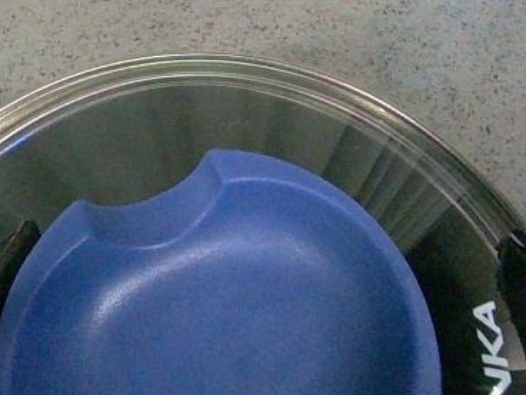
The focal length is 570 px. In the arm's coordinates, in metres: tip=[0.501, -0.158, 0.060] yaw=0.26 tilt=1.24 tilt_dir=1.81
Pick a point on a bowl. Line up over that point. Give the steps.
Bowl: pixel (236, 314)
Where the gripper would land: (264, 245)
Offset right in the image ≈ -0.006 m
Offset up in the image ≈ -0.016 m
Image right, in the arm's axes = (cos(yaw), sin(yaw)) = (cos(0.26), sin(0.26)) = (0.966, 0.257)
Image up, in the arm's axes = (-sin(yaw), cos(yaw)) = (-0.257, 0.966)
Move = offset right × image right + offset up × image up = -0.006 × (0.966, 0.257) + (-0.016) × (-0.257, 0.966) = (-0.002, -0.017) m
Target = tip + move = (0.501, -0.158) + (-0.002, -0.017) = (0.499, -0.175) m
Length of the move = √((-0.002)² + (-0.017)²) = 0.017 m
Lined up before moving (within 0.02 m)? 0.017 < 0.02, so yes
